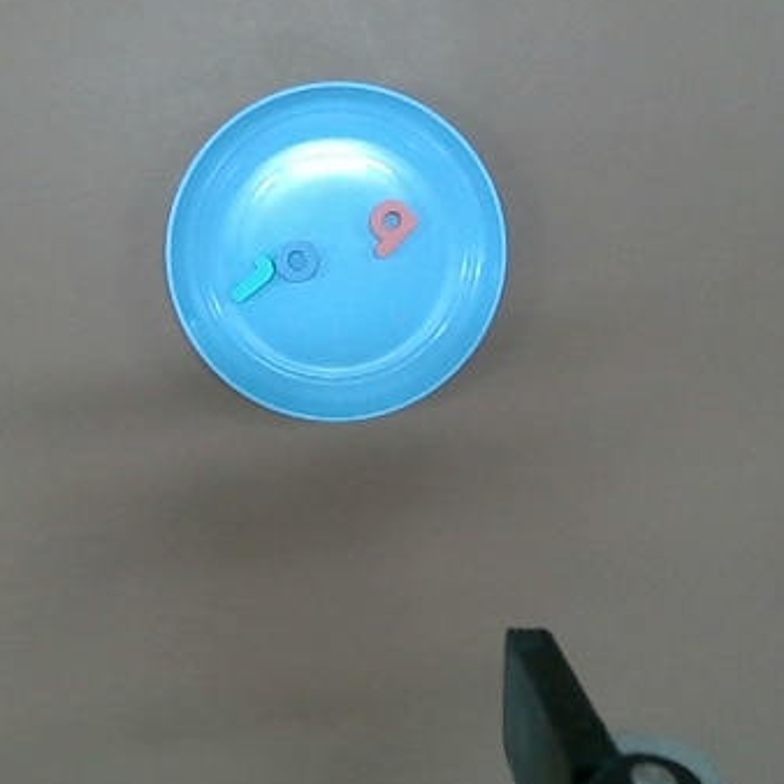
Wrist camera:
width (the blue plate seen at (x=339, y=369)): 199mm
